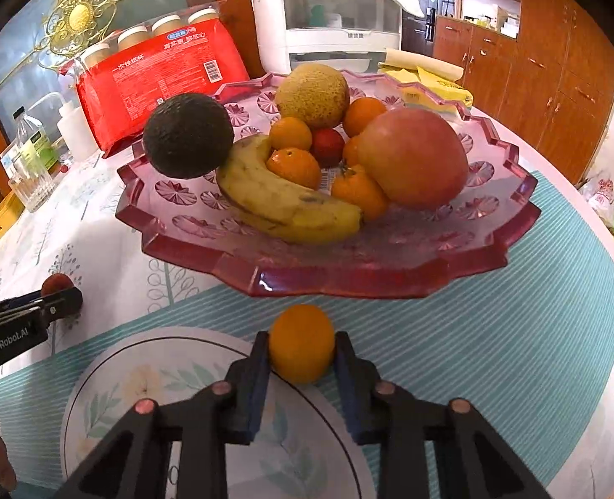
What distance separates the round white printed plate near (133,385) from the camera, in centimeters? 11.0 centimeters
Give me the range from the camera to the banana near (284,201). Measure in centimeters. 13.1 centimeters
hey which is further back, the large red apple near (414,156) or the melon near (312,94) the melon
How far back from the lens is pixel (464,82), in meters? 1.325 meters
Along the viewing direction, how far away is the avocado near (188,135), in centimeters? 12.0 centimeters
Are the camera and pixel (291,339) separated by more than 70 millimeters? yes
